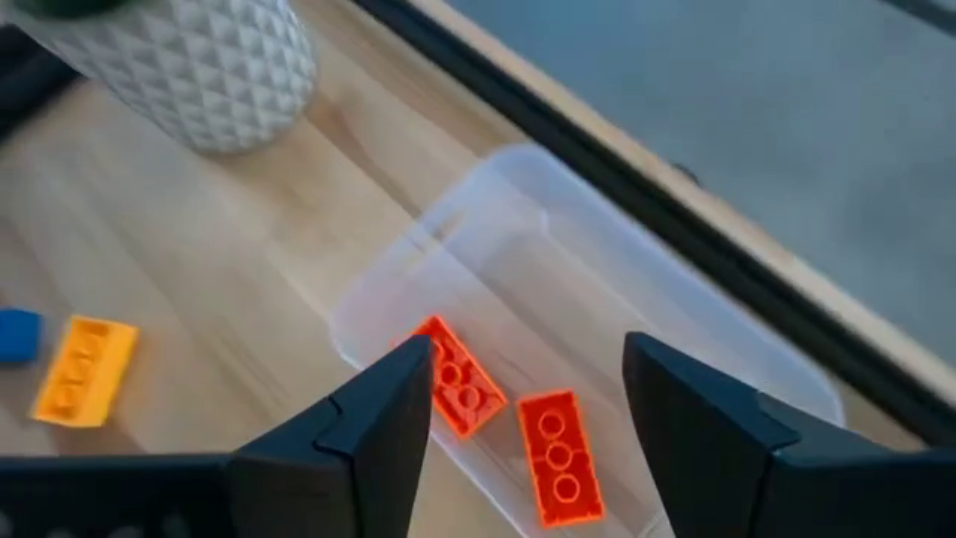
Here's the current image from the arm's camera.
(1) sideways offset the red block near (469, 401) vs gripper
In mm, please.
Solution: 20 millimetres to the left
(2) How far from the camera would you say the small blue plastic brick near (21, 322) is (mm)?
Solution: 330 millimetres
(3) How much does the wrist need to advance for the fingertips to be even with the red block near (469, 401) (mm)?
Solution: 132 millimetres
